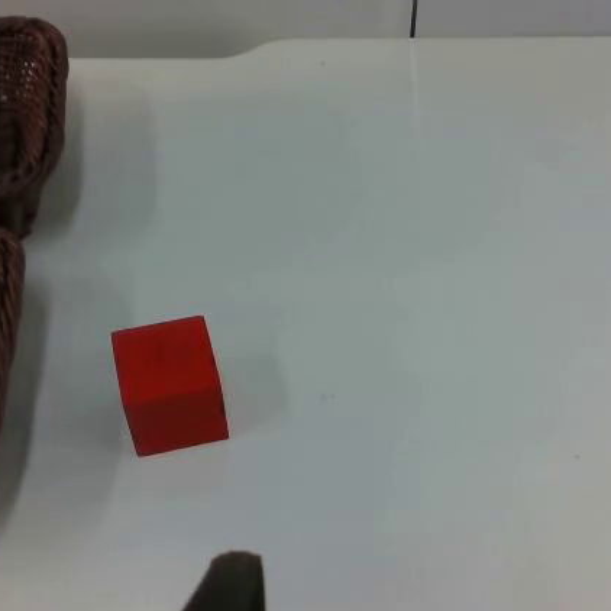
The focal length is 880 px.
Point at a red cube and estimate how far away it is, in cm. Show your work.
Location: (167, 368)
Edge pixels: (157, 324), (182, 446)
Span in pixels = √((182 - 157)² + (446 - 324)²) = 125 px
Actual span ≈ 6.5 cm
Depth = focal length × actual span / span in pixels = 880 × 6.5 / 125 = 45.8 cm
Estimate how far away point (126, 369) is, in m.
0.44
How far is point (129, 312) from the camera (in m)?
0.53
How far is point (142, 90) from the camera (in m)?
0.68
